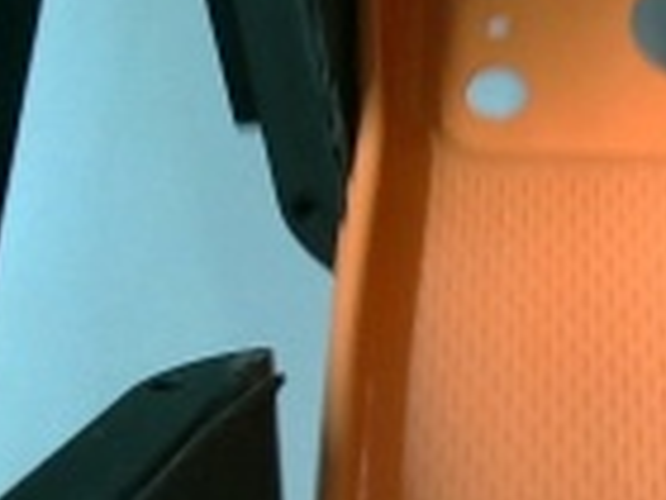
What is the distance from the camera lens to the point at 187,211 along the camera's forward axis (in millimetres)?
206

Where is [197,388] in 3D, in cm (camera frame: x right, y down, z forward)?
(-1.0, 1.1, 8.4)

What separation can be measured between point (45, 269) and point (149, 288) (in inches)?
0.79

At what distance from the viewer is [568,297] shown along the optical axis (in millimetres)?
109

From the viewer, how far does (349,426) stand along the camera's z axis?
0.330 feet

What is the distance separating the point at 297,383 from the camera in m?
0.19

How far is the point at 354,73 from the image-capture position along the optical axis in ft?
0.41

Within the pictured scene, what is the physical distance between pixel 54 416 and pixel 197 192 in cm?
4.8

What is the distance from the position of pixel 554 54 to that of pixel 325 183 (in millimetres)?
32

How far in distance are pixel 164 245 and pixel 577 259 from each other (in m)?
0.11

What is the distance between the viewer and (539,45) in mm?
125

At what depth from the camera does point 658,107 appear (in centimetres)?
11.7

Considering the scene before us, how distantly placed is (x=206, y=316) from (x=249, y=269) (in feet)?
0.04

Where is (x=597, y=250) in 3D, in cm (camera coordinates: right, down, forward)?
(2.9, 0.0, 11.1)

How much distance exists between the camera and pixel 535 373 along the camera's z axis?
10.5 centimetres

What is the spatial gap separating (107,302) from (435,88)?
0.315 feet

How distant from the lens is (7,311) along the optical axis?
204mm

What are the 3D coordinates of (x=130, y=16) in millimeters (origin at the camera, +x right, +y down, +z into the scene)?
(-39, -47, 228)
